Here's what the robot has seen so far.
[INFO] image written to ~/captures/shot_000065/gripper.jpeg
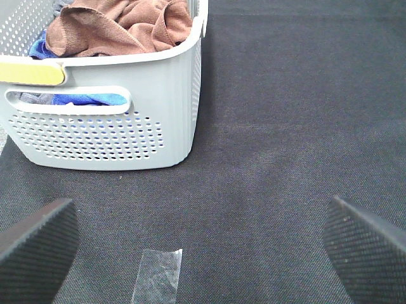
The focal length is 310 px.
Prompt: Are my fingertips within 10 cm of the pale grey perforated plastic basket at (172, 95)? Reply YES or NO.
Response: NO

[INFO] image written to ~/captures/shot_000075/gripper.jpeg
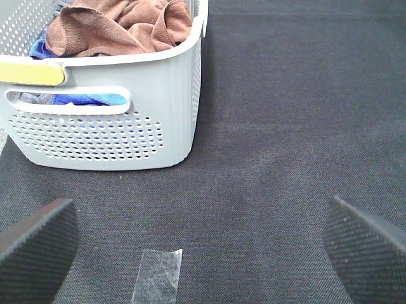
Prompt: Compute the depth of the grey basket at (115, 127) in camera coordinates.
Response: About 34.4 cm

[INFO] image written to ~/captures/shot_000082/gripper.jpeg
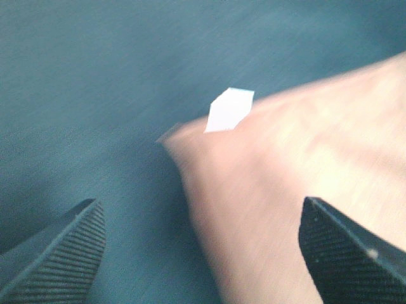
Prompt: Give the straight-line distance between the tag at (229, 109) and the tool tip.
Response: About 21.8 cm

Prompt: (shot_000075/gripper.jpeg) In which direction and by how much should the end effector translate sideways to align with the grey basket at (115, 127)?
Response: 9.2 cm to the left

